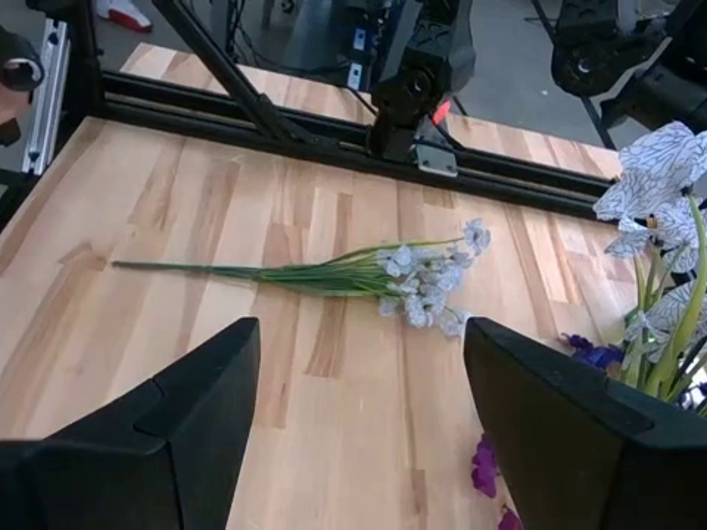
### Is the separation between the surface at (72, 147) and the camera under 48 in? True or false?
True.

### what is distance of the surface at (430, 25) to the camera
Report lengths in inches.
Its depth is about 18.7 in.

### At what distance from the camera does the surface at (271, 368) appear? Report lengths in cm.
39.2 cm, roughly.

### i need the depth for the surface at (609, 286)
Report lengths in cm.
Estimated at 56.7 cm.

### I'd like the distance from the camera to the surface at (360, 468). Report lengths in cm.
35.8 cm, roughly.

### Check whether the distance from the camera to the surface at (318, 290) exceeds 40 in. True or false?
False.

